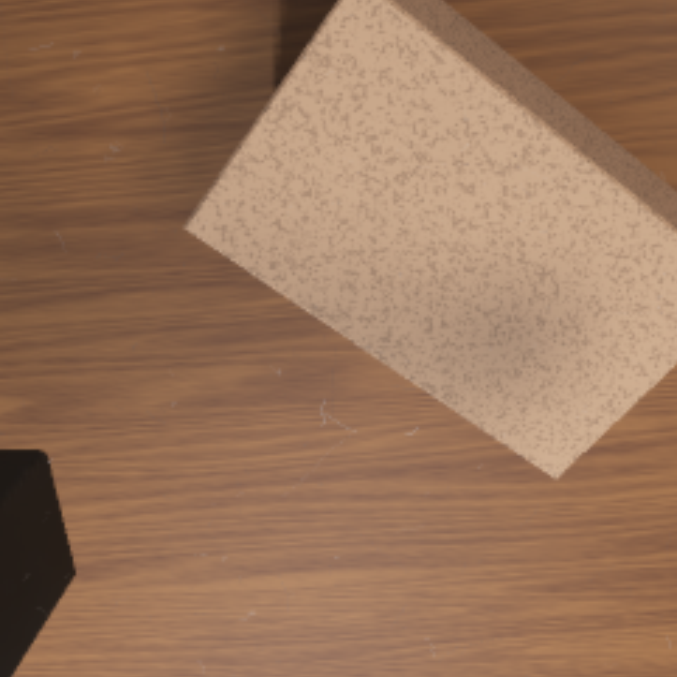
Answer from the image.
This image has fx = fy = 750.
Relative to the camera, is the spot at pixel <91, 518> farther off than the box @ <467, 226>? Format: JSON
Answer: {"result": true}
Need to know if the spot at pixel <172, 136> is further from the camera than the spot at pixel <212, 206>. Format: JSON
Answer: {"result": true}
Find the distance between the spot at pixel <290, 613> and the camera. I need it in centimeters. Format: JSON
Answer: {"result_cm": 33.0}
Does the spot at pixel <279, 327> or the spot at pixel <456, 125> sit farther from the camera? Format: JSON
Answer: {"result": "spot at pixel <279, 327>"}
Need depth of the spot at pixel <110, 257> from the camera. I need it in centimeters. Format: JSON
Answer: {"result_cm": 26.3}
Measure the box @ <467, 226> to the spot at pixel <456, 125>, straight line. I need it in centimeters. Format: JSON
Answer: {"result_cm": 2.2}
